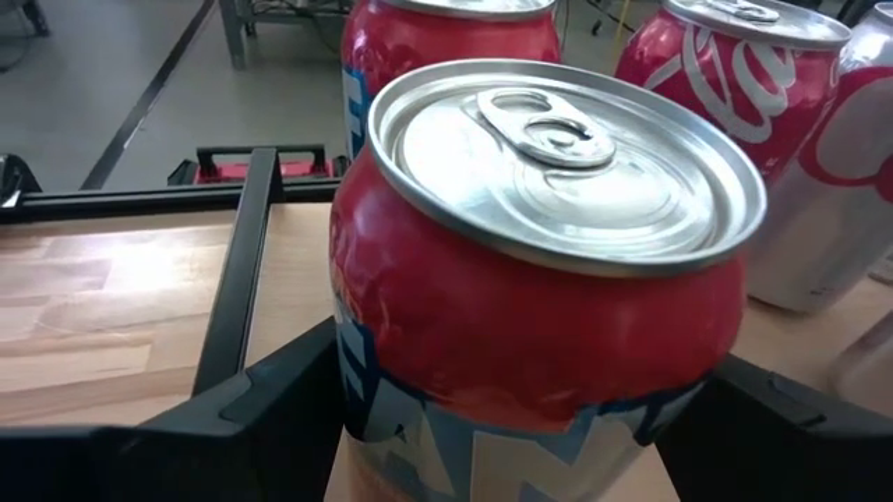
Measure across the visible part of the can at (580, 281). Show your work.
Real size ≈ 6.2 cm
Endpoints: (332, 279), (742, 283)
Apparent size = √((742 − 332)² + (283 − 279)²) = 410 px
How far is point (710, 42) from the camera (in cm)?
12.5
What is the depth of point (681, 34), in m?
0.129
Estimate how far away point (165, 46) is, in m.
3.026
